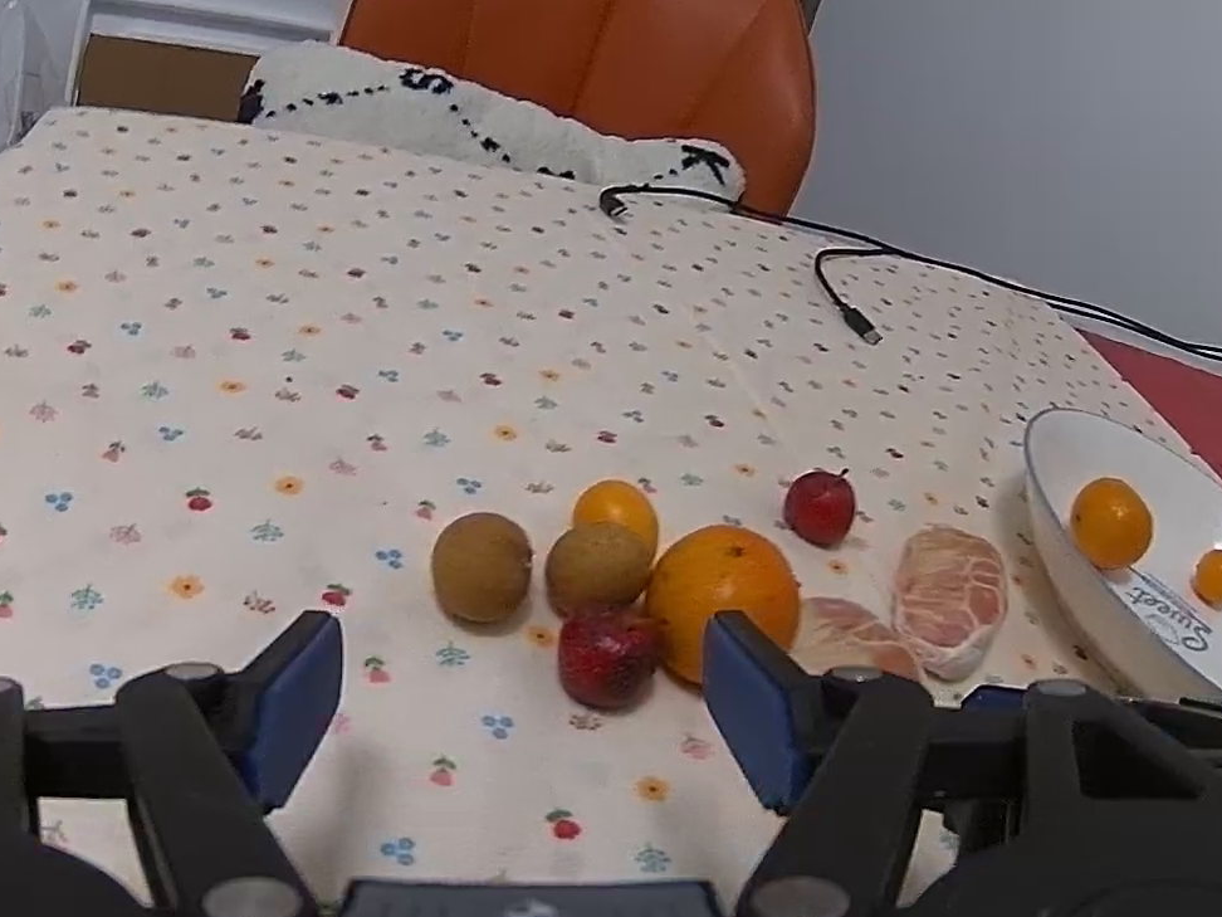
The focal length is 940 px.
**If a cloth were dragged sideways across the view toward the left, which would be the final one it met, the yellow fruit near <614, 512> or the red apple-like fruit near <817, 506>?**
the yellow fruit

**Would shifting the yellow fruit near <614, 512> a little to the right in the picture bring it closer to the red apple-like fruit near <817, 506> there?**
yes

